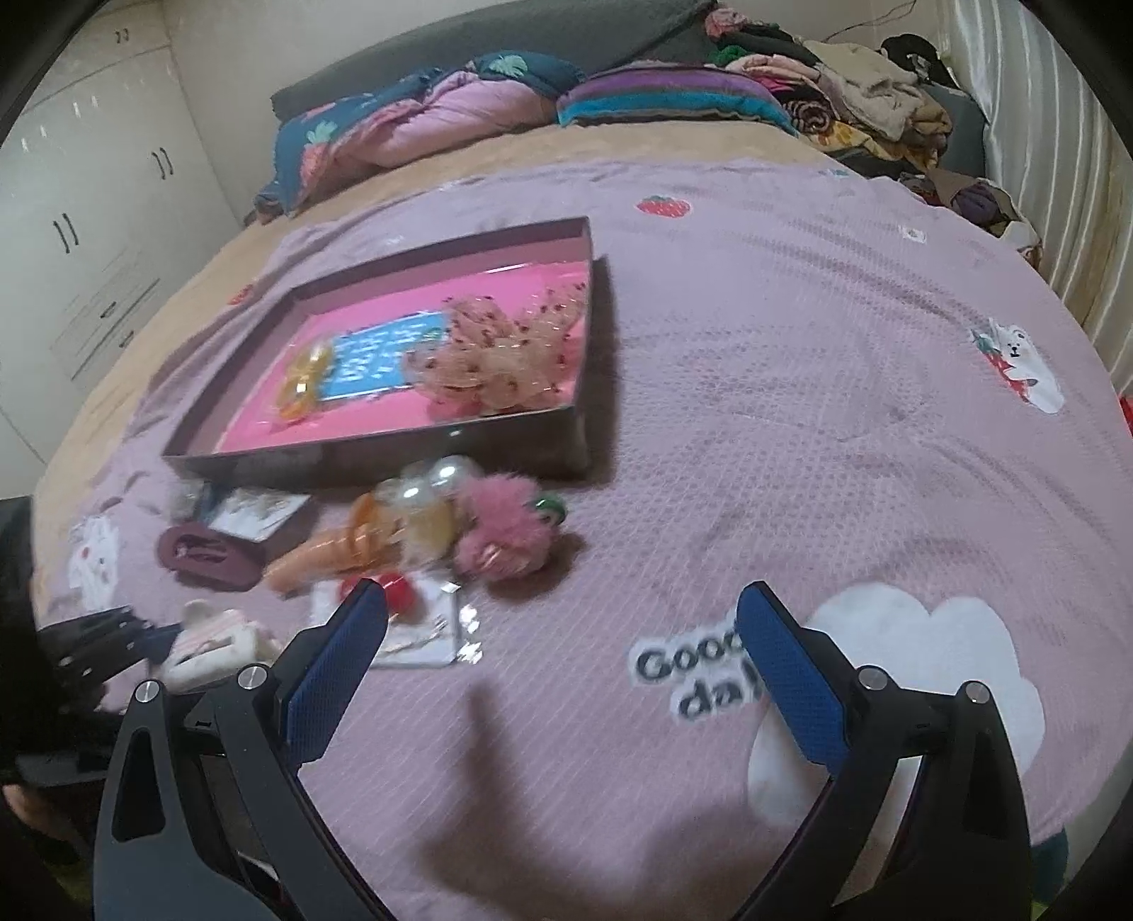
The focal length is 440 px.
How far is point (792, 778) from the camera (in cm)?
10.0
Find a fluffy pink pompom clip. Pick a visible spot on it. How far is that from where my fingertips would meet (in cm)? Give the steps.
Where the fingertips would meet: at (566, 585), depth ≈ 12.9 cm
Fluffy pink pompom clip: at (517, 519), depth ≈ 15.1 cm
Ahead = object depth − fingertip depth = 15.1 − 12.9 = 2.2 cm
Right of the fingertips ≈ -1.7 cm
Down from the fingertips ≈ -1.8 cm
Total distance = √(ahead² + right² + down²) = √(2.2² + (-1.7)² + (-1.8)²) = 3.3 cm
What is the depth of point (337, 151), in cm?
88.8
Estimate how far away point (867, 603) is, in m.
0.13
